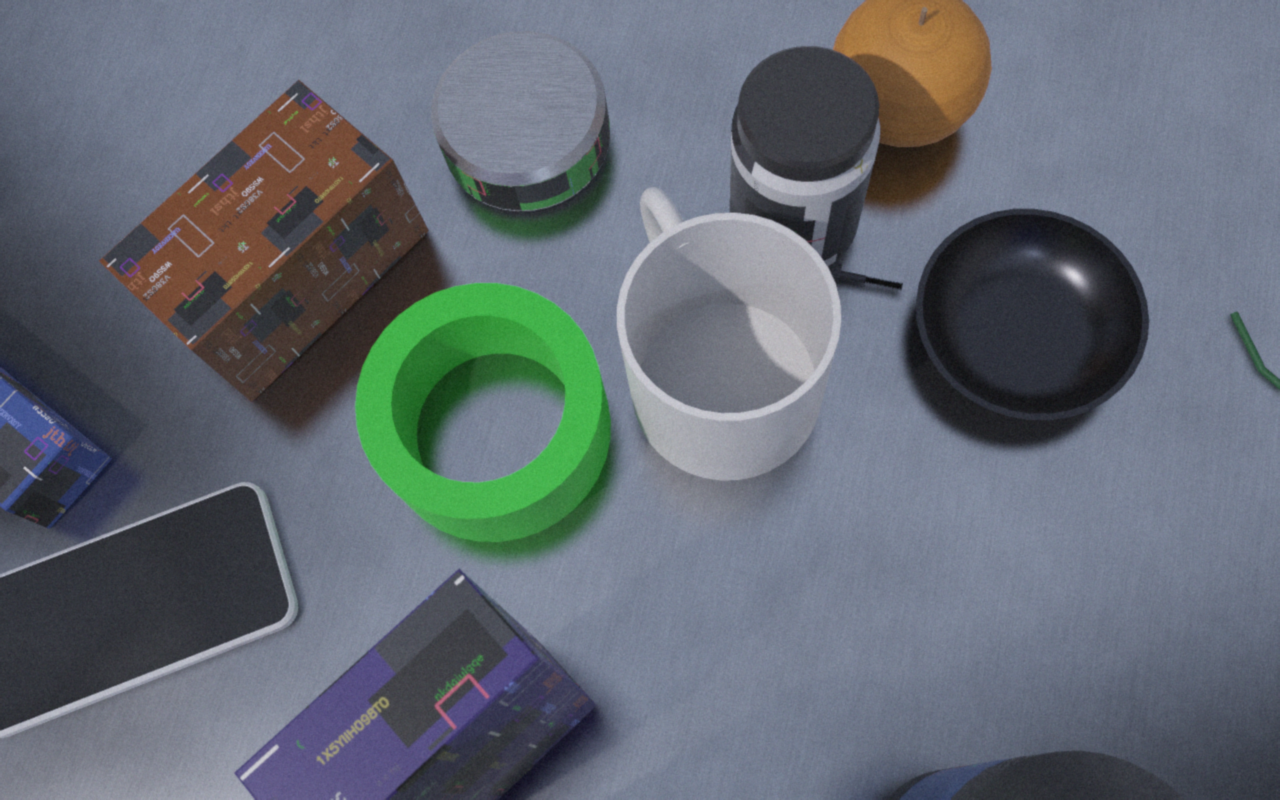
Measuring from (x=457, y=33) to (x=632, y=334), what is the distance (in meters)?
0.221

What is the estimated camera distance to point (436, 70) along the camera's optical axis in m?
0.641

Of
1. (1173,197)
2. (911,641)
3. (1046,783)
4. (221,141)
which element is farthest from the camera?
(221,141)

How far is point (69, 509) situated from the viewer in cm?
57.8

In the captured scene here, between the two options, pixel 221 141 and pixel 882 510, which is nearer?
pixel 882 510

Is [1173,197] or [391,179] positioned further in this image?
[1173,197]

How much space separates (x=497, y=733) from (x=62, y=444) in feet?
0.881

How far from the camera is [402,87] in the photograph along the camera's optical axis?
0.639 metres

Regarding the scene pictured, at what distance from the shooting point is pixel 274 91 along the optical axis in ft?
2.108

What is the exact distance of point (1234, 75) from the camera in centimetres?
61.2

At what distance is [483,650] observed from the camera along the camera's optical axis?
364 mm

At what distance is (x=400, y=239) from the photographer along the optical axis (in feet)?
1.952

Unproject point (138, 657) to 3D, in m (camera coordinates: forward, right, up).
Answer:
(0.546, -0.222, -0.114)

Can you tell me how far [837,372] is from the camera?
0.576m

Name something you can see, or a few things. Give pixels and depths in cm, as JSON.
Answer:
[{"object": "mug", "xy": [726, 339], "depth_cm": 58.0}, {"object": "box", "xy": [271, 240], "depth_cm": 53.4}]

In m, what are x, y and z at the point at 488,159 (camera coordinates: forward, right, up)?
(0.583, -0.072, 0.114)

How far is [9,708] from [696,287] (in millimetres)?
357

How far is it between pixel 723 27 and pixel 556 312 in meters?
0.199
